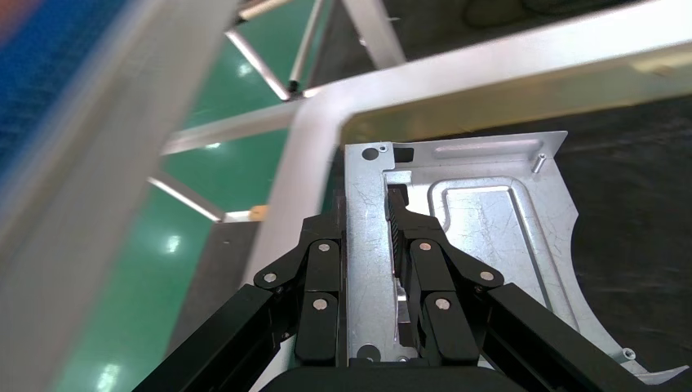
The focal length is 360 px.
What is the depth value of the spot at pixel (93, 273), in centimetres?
The spot at pixel (93, 273) sits about 12.1 cm away.
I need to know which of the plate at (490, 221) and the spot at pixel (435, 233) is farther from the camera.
The farther one is the plate at (490, 221).
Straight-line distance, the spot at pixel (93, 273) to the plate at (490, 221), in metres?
It comes to 0.178 m.
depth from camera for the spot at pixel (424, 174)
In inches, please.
Roughly 8.2 in from the viewpoint.
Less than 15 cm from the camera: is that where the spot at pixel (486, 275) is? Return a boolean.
True
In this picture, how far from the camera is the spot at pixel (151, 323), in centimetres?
I'd say 90.6 cm.
